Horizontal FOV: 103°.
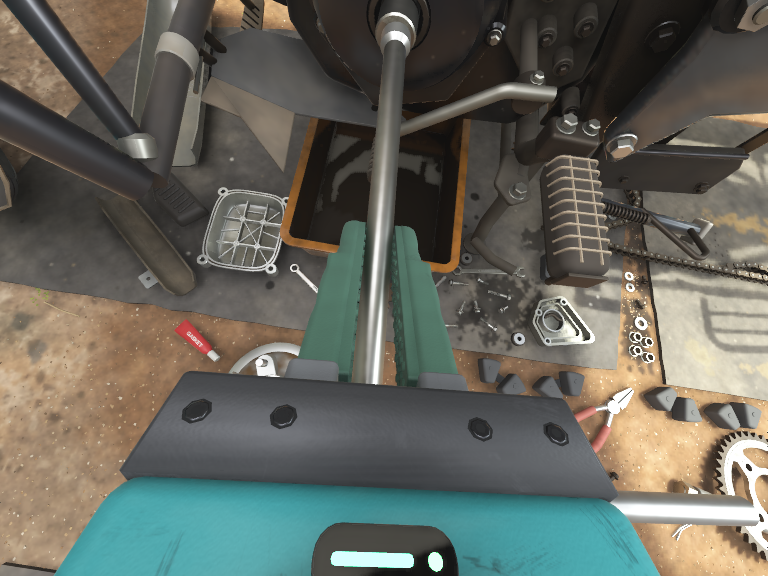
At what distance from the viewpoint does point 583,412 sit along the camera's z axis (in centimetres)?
46.3

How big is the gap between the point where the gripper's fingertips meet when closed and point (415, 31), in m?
0.144

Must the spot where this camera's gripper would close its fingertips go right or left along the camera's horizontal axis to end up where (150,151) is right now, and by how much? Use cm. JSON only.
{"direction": "left", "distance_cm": 15.3}

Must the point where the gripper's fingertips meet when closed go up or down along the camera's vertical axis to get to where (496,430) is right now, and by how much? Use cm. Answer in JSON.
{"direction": "down", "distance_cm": 5.5}

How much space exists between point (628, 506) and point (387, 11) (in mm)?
293

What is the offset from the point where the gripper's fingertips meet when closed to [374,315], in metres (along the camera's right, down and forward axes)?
(-0.001, 0.040, -0.025)

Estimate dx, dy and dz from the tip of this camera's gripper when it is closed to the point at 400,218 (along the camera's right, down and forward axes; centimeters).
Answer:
(3.0, -8.8, 34.0)

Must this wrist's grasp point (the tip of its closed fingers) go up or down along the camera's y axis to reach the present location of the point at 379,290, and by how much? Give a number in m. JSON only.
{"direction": "down", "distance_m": 0.028}

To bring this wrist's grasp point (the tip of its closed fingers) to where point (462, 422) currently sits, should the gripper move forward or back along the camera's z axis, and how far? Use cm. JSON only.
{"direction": "back", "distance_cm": 10.7}

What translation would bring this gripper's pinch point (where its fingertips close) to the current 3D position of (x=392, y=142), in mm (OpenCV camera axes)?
(8, -53, 3)

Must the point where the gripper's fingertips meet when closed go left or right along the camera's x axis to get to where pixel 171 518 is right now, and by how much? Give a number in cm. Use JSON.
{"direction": "left", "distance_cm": 2.6}

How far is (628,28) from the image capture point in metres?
0.211

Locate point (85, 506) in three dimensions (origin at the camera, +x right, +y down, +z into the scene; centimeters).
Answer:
(-37.3, 27.3, 38.1)

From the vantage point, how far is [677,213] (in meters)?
0.590

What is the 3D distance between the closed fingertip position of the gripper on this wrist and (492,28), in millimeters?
193

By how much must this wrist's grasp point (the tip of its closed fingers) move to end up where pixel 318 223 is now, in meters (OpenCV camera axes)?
(-0.102, -0.076, 0.323)

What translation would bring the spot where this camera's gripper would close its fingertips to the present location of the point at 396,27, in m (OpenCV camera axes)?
(0.011, -0.135, 0.024)

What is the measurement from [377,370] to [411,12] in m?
0.220

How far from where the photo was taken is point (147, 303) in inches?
17.68
